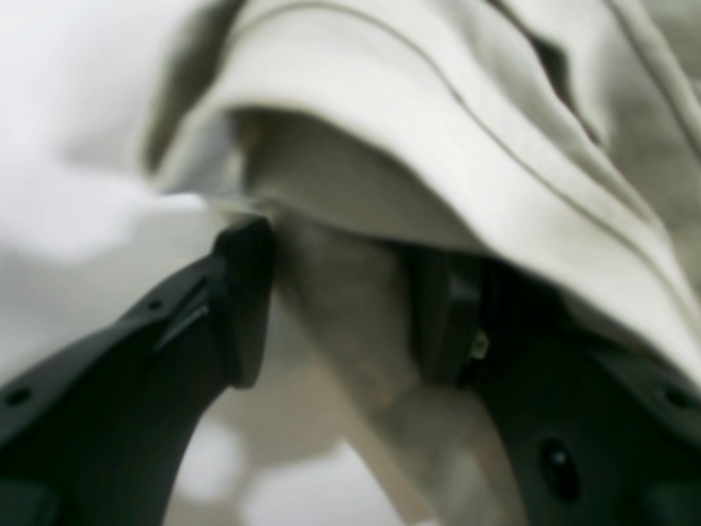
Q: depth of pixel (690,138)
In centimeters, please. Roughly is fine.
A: 13 centimeters.
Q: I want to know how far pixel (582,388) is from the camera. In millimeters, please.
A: 64 millimeters.
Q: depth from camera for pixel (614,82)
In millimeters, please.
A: 132 millimeters.
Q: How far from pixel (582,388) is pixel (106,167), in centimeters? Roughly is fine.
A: 13 centimeters.
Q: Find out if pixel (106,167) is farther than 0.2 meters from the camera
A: Nope.
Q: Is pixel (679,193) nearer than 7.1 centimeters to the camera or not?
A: Nope.
